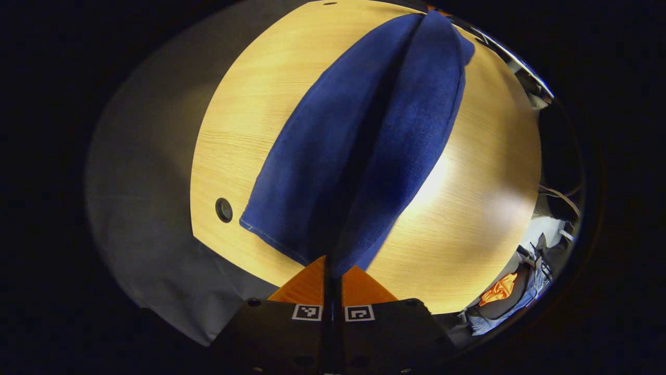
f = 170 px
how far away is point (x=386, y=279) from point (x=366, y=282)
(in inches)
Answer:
about 5.0 in
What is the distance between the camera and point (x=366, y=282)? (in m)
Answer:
about 0.093 m
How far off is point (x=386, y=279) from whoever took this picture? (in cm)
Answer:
about 18.8 cm
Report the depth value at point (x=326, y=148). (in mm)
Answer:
about 166 mm
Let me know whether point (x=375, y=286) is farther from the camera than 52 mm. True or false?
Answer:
true
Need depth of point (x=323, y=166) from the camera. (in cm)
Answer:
about 17.1 cm
